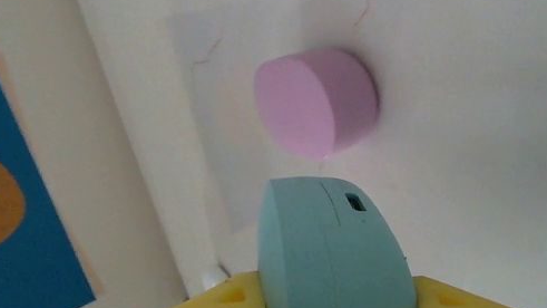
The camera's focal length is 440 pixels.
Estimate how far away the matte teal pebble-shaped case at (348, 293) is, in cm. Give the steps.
Actual size ≈ 2.6 cm
Edge pixels: (266, 298), (415, 290)
Apparent size = √((415 - 266)² + (298 - 290)²) = 149 px
Depth = focal length × actual size / apparent size = 440 × 2.6 / 149 = 7.7 cm
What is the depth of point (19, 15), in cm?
62.4
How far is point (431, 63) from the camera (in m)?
0.137
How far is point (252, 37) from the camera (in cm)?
22.8
